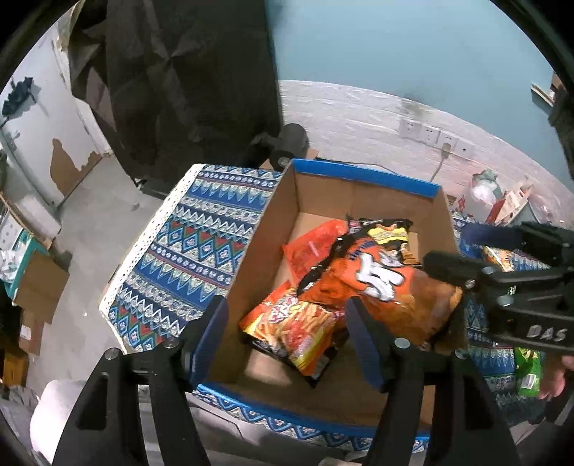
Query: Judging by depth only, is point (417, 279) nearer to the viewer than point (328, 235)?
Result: yes
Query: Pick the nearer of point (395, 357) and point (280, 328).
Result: point (395, 357)
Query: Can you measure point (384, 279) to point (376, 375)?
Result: 104 mm
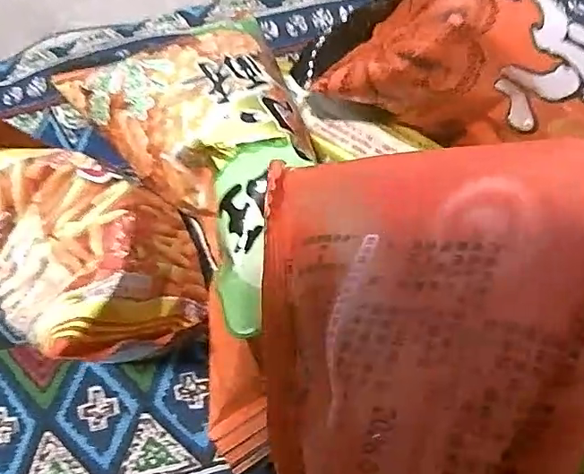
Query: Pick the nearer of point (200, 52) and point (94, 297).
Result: point (94, 297)
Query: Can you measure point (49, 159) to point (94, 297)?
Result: 53 mm
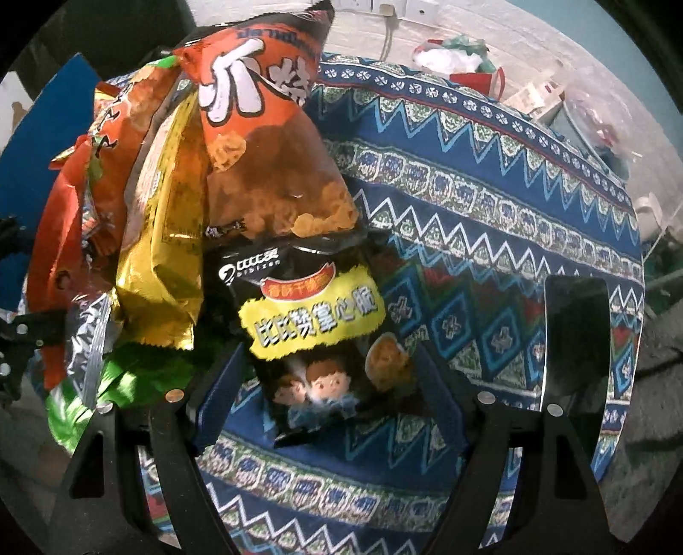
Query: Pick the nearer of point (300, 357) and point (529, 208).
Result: point (300, 357)
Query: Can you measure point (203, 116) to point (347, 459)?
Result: 183 mm
